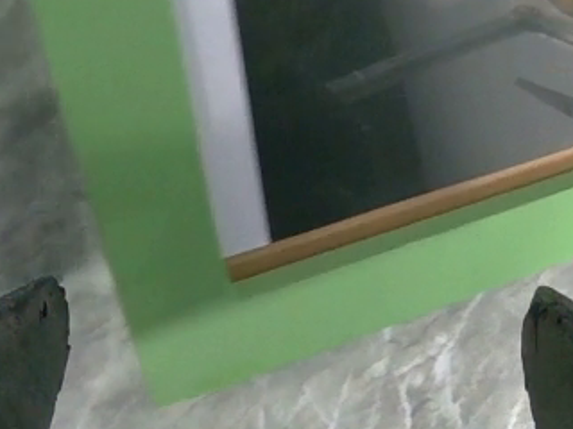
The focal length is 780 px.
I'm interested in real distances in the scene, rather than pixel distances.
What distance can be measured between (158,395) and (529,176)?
10.5 centimetres

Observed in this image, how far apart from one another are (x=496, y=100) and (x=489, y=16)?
21mm

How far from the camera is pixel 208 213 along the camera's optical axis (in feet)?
0.51

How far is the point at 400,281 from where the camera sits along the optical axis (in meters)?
0.19

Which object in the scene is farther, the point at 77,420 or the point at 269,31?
the point at 77,420

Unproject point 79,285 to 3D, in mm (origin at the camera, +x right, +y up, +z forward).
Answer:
(-43, -15, 163)

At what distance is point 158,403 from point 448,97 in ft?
0.31

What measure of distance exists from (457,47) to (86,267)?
0.304 feet

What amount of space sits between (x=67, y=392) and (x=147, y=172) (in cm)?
5.9

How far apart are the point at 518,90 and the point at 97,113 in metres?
0.10

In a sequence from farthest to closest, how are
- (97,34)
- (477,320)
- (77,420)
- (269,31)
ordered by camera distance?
(477,320)
(77,420)
(269,31)
(97,34)

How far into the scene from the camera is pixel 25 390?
13.1 cm

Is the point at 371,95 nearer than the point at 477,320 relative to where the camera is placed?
Yes

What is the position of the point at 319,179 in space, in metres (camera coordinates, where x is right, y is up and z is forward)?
(0.008, 0.008, 0.172)

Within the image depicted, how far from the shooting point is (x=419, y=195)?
0.18m

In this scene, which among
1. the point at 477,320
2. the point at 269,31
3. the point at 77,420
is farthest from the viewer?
the point at 477,320

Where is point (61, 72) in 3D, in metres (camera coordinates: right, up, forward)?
(-0.038, 0.024, 0.131)

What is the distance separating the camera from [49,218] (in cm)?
15.4

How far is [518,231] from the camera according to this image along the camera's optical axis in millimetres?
193

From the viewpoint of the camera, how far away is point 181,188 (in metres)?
0.15

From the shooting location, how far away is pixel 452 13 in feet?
0.54

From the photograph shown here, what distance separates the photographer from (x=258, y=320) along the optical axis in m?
0.17

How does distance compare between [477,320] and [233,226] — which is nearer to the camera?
[233,226]
